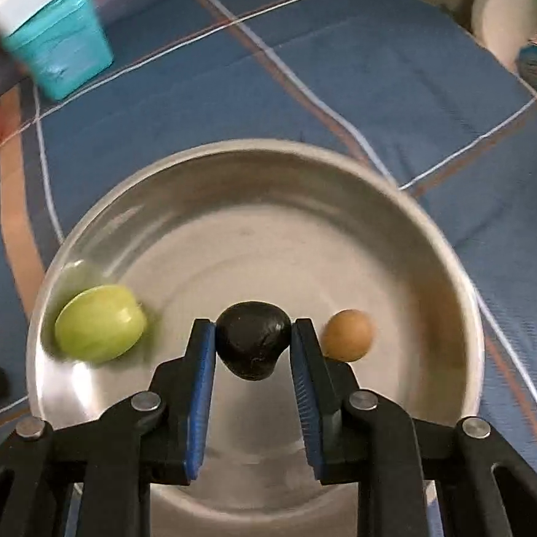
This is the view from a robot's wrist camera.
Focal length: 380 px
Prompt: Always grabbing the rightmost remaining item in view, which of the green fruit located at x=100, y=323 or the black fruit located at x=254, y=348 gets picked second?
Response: the green fruit

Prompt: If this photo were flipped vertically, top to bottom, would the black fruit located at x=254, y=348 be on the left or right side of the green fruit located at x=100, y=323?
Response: right

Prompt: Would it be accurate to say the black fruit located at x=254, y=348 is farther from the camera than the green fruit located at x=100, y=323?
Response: no

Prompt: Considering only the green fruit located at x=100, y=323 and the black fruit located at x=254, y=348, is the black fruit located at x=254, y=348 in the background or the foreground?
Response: the foreground

